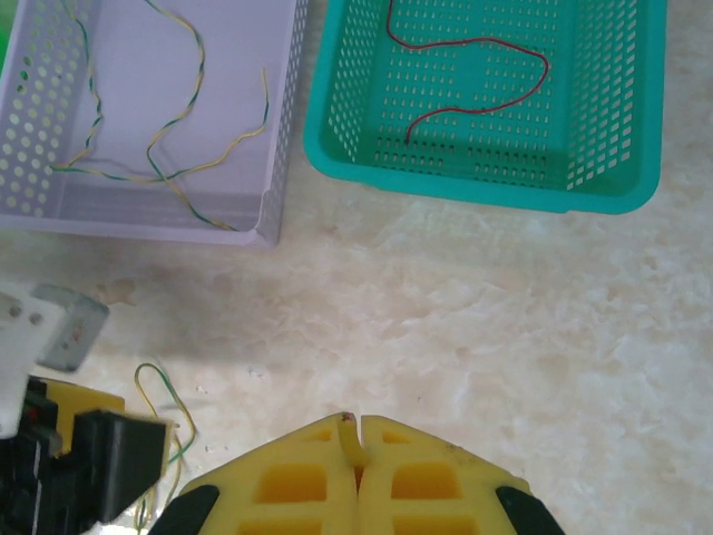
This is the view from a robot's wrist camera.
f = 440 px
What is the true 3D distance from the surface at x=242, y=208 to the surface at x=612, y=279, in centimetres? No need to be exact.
36 cm
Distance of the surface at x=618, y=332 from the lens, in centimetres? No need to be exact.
39 cm
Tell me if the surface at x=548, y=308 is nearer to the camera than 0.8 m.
Yep
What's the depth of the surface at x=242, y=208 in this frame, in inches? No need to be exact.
17 in
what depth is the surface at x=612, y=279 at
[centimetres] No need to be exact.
40 cm
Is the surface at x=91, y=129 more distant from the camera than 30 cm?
Yep
